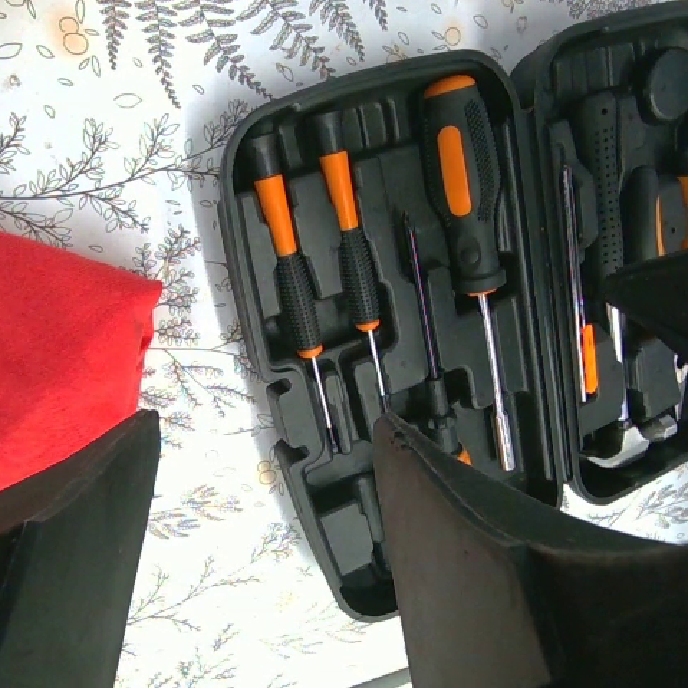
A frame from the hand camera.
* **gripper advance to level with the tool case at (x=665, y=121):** 20.4 cm
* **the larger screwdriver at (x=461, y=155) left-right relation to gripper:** right
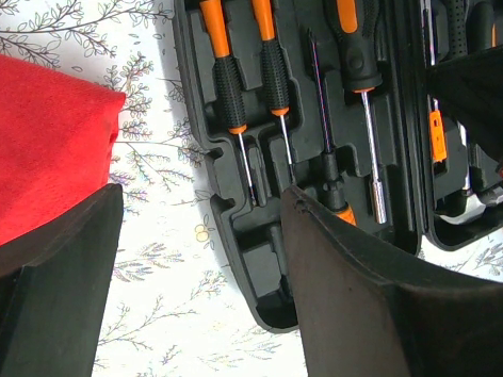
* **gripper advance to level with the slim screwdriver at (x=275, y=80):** 10.4 cm
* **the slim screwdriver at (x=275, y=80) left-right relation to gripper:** right
